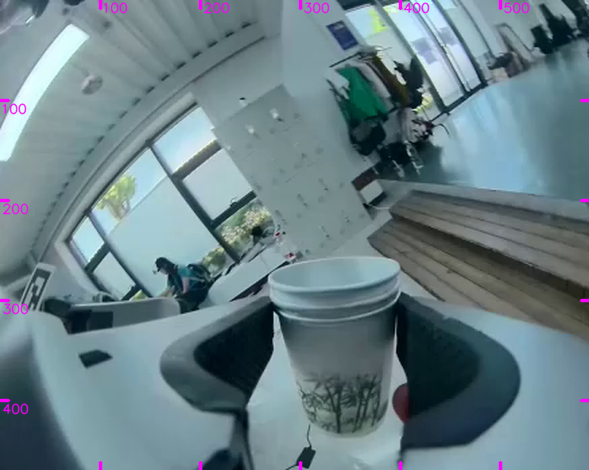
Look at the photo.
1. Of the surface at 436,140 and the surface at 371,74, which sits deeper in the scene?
surface at 436,140
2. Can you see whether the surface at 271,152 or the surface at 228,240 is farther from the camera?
surface at 228,240
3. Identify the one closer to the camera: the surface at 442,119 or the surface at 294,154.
surface at 294,154
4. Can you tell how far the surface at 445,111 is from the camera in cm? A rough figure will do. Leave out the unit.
269
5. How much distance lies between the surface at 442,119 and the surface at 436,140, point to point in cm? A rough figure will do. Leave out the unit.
120
